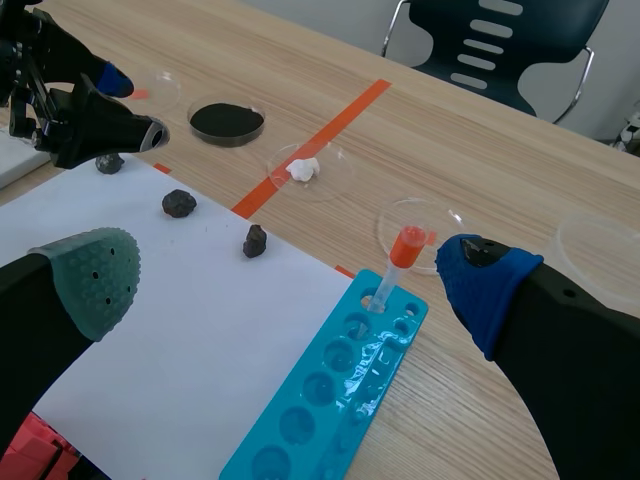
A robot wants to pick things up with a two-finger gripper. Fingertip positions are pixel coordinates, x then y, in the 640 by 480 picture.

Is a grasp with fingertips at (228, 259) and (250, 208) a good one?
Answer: No

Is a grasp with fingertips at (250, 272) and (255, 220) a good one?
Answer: Yes

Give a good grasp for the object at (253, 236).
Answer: [[233, 241], [278, 248]]

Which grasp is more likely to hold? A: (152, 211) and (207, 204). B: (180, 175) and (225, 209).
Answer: A

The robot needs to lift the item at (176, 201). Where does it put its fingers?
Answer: [[156, 190], [204, 224]]

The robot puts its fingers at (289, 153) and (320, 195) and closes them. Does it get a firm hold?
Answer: Yes

